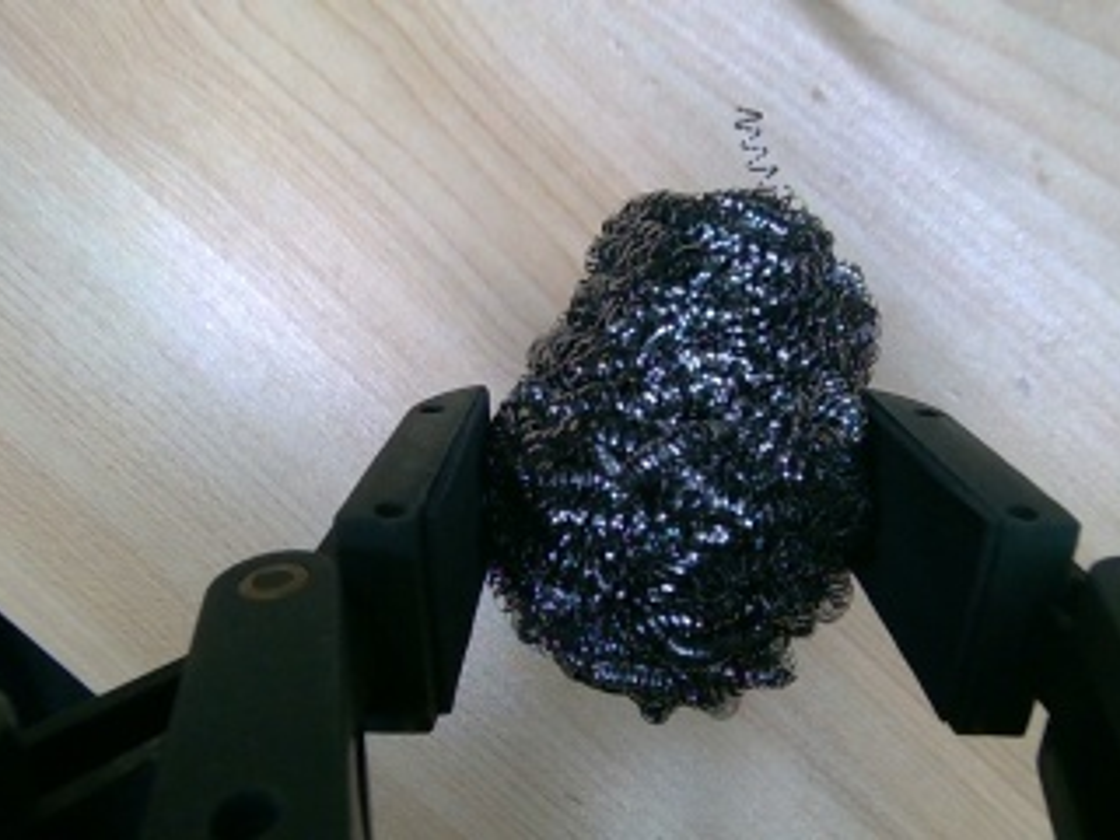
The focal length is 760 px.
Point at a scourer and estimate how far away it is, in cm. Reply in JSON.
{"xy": [677, 502], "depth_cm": 7.2}
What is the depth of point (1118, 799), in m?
0.059
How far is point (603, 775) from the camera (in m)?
0.164
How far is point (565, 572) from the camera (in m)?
0.076
